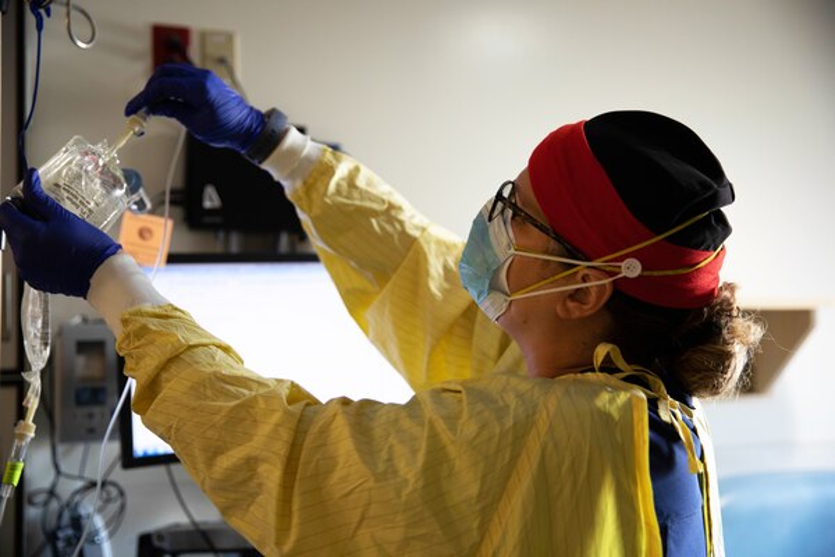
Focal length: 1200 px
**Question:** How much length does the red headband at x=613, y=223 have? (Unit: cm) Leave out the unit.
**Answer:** 26

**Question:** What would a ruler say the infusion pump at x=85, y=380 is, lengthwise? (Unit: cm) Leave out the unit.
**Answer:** 18

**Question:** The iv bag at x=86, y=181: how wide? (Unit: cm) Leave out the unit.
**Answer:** 11

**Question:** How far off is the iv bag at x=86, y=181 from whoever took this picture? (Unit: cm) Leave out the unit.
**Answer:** 145

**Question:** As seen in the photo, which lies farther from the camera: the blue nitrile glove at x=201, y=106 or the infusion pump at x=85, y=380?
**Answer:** infusion pump

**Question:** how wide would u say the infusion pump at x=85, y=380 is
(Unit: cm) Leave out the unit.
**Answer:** 9

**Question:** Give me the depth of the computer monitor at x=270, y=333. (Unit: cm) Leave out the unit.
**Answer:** 188

